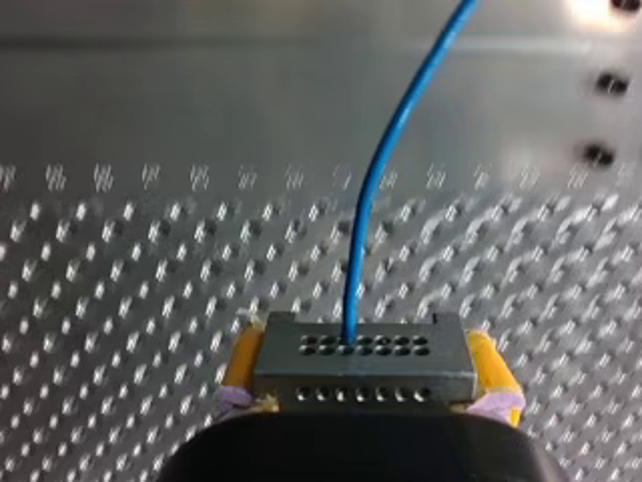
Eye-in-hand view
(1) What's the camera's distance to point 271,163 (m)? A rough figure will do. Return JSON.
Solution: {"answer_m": 0.25}
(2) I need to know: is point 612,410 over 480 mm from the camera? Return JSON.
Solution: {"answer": false}
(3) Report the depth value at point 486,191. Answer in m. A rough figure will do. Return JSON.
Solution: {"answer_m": 0.25}
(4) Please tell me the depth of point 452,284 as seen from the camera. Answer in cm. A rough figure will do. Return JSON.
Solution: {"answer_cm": 27}
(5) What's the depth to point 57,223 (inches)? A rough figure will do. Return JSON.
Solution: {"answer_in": 10}
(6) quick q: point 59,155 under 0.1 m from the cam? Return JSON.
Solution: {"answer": false}
